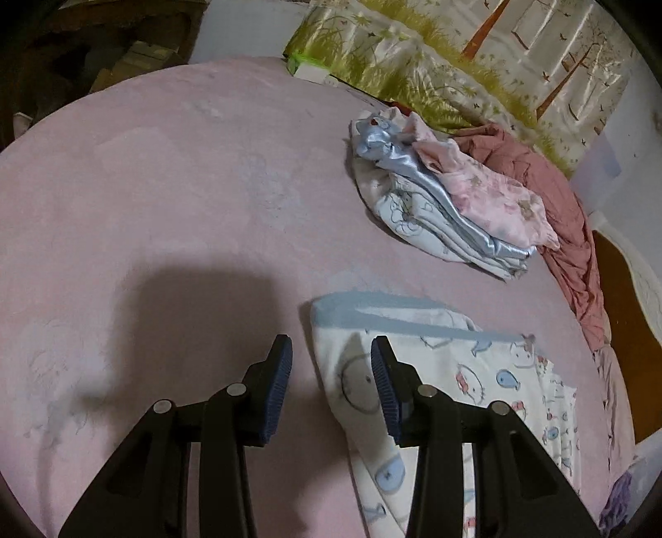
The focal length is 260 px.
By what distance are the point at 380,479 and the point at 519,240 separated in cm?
30.0

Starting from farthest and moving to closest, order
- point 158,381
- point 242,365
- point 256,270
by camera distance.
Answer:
point 256,270
point 242,365
point 158,381

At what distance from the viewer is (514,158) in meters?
0.621

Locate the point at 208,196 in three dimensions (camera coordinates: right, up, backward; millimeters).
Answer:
(-89, 58, -166)

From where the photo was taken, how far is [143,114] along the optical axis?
0.614 feet

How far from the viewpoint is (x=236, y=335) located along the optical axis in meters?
0.123

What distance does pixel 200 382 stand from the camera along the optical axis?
101 mm

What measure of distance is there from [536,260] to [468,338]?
0.687m

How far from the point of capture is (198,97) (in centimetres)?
25.8

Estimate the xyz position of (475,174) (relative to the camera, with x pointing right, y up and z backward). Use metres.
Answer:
(0.177, 0.124, -0.256)

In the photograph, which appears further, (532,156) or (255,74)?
(532,156)

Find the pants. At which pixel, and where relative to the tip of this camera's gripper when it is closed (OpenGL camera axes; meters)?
[447,373], offset (0.087, -0.036, -0.034)

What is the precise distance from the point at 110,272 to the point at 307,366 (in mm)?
124

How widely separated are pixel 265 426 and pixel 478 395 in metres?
0.183

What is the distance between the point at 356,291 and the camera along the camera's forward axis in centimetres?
16.9

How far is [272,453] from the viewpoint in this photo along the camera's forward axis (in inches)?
3.78

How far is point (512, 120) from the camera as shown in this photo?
27.71 inches

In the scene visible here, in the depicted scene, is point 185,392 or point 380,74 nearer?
point 185,392
